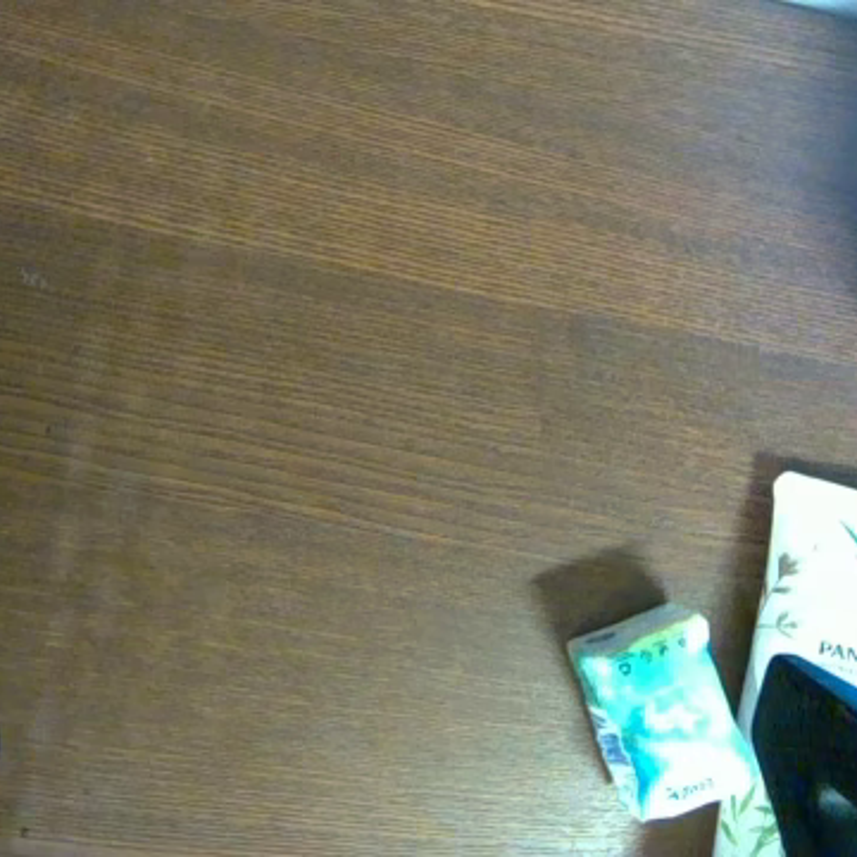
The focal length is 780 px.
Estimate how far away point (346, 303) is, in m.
0.320
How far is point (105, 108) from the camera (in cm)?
31.0
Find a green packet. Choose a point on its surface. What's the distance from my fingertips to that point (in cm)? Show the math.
Where the fingertips would meet: pixel (373, 703), depth ≈ 9.5 cm
Green packet: pixel (677, 753), depth ≈ 29.7 cm
Ahead = object depth − fingertip depth = 29.7 − 9.5 = 20.2 cm
Right of the fingertips ≈ 11.5 cm
Down from the fingertips ≈ 9.1 cm
Straight-line distance = √(ahead² + right² + down²) = √(20.2² + 11.5² + 9.1²) = 25.0 cm
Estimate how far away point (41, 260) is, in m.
0.308
